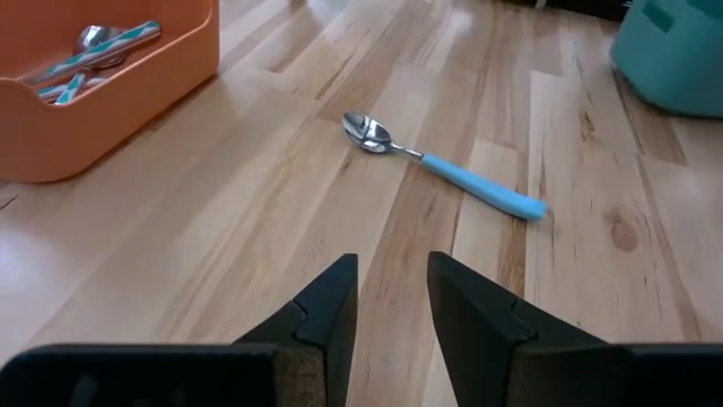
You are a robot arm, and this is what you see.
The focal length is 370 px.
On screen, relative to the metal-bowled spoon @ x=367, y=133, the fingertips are lower.
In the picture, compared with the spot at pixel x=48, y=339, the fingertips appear higher.
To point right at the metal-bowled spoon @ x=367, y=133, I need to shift 8 millimeters left and 13 millimeters up.
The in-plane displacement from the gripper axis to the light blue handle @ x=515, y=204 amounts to 89 millimeters right and 24 millimeters down.
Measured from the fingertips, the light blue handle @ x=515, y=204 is 158 millimeters away.
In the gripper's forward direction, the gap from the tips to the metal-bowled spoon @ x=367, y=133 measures 176 millimeters.
